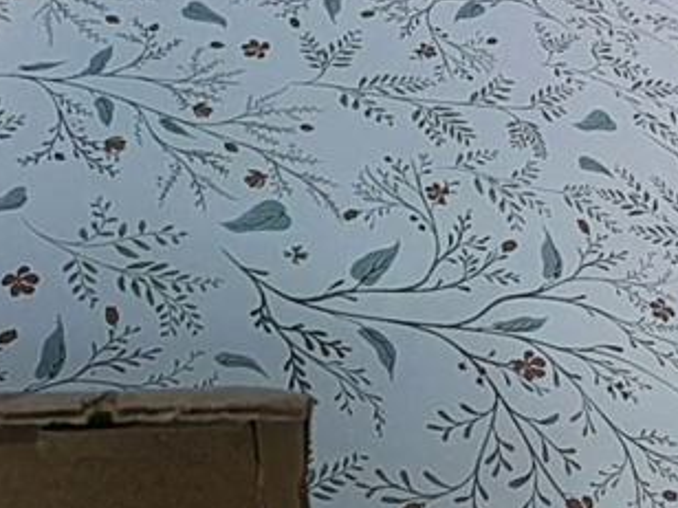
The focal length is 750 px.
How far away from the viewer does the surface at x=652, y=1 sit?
54.5 cm
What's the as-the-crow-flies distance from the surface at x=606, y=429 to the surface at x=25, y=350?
27.0 cm
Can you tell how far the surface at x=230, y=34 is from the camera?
44.3 cm
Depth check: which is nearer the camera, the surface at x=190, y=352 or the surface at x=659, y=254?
The surface at x=190, y=352
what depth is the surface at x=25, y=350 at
31.2 cm
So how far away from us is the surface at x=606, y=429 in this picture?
33.7 cm
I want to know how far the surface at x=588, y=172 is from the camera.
42.5 cm
